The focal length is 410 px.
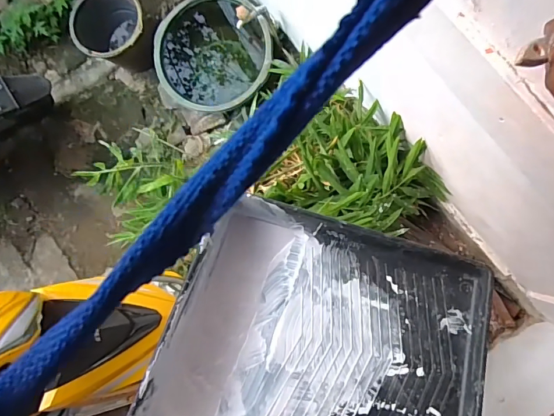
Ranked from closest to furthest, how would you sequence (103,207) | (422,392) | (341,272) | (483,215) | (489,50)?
(422,392) < (341,272) < (489,50) < (483,215) < (103,207)

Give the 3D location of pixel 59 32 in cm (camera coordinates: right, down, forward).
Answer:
(-118.4, -96.6, 248.4)

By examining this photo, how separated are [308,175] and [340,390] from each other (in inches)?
43.19

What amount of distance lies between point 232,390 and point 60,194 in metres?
2.229

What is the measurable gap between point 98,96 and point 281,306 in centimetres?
226.1

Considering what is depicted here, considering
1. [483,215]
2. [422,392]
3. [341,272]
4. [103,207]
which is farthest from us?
[103,207]

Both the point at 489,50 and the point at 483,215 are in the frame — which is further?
the point at 483,215

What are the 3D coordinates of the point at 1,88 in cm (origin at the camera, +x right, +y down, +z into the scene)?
(-133.8, -58.6, 224.2)

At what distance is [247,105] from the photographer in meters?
2.032

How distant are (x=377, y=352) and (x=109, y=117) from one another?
228.2 centimetres

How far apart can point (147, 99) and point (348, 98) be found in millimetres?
1200

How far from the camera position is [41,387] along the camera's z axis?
1282 mm

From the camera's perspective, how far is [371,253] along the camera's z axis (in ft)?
1.715

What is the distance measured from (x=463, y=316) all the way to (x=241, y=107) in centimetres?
176.5

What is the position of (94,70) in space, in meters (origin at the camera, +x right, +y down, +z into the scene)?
(-0.996, -0.760, 2.461)

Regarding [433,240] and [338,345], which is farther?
[433,240]

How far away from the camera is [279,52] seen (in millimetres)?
2011

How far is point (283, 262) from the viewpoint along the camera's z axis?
54.2 centimetres

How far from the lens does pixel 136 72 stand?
2337 mm

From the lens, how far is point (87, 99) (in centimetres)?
244.0

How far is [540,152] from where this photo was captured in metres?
0.729

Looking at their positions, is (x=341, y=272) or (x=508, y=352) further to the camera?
(x=508, y=352)

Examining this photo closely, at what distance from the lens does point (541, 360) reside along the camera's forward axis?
52.07 inches
